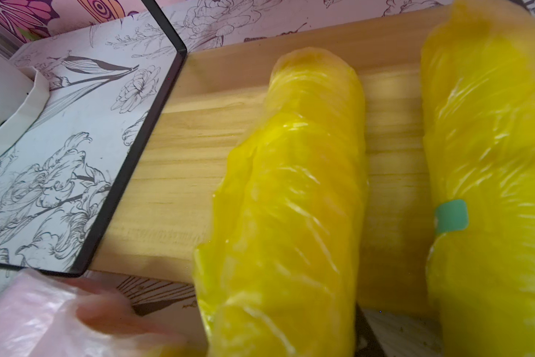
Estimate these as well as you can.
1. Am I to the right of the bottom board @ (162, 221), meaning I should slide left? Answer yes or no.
yes
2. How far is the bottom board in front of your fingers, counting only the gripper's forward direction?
63 millimeters
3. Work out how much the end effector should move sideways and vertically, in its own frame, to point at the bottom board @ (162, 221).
left 90 millimeters and down 24 millimeters
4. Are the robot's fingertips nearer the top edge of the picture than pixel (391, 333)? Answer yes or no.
yes
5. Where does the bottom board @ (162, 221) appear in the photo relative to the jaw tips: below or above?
above
